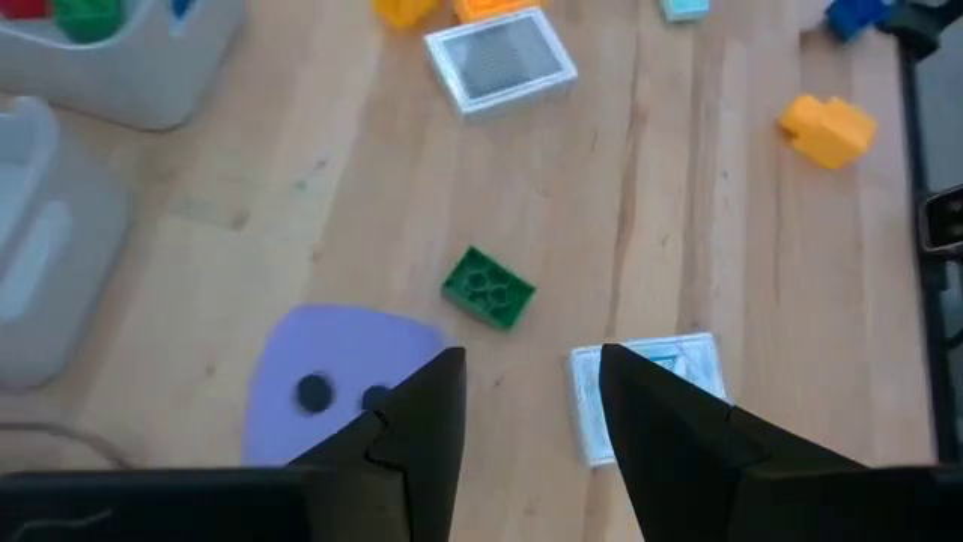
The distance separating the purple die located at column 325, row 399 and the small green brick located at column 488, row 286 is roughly 12cm.
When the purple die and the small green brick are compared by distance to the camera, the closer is the purple die.
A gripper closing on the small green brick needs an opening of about 5cm.
